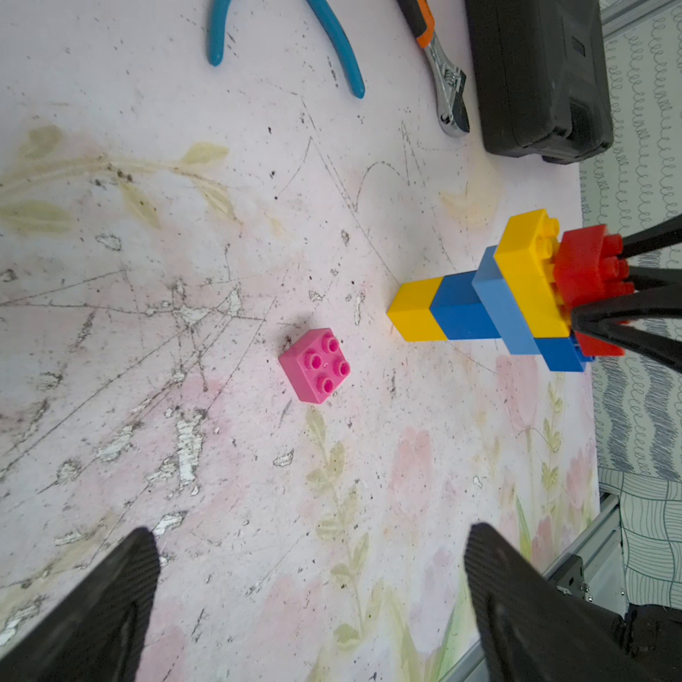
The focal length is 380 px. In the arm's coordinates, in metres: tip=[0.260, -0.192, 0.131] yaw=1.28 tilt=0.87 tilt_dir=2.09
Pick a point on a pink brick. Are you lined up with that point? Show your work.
Pink brick: pixel (314, 363)
Where the gripper would land if lowered straight down: (159, 467)
Offset right in the image ≈ 0.079 m
Offset up in the image ≈ 0.048 m
Image right, in the arm's axes = (cos(yaw), sin(yaw)) = (cos(1.28), sin(1.28)) = (0.287, 0.958)
Image up, in the arm's axes = (-sin(yaw), cos(yaw)) = (-0.958, 0.287)
Move = offset right × image right + offset up × image up = 0.079 × (0.287, 0.958) + 0.048 × (-0.958, 0.287) = (-0.023, 0.089) m
New position = tip + move = (0.260, -0.192) + (-0.023, 0.089) = (0.237, -0.103) m
Distance to move = √((-0.023)² + 0.089²) = 0.092 m
Lined up (within 0.02 m)? 0.092 ≥ 0.02, so no
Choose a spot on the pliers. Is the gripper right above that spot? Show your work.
Pliers: pixel (352, 79)
Where the gripper would land if lowered straight down: (159, 467)
Offset right in the image ≈ 0.118 m
Offset up in the image ≈ 0.239 m
Image right, in the arm's axes = (cos(yaw), sin(yaw)) = (cos(1.28), sin(1.28)) = (0.287, 0.958)
Image up, in the arm's axes = (-sin(yaw), cos(yaw)) = (-0.958, 0.287)
Move = offset right × image right + offset up × image up = 0.118 × (0.287, 0.958) + 0.239 × (-0.958, 0.287) = (-0.195, 0.182) m
New position = tip + move = (0.260, -0.192) + (-0.195, 0.182) = (0.065, -0.010) m
Distance to move = √((-0.195)² + 0.182²) = 0.267 m
Lined up (within 0.02 m)? 0.267 ≥ 0.02, so no
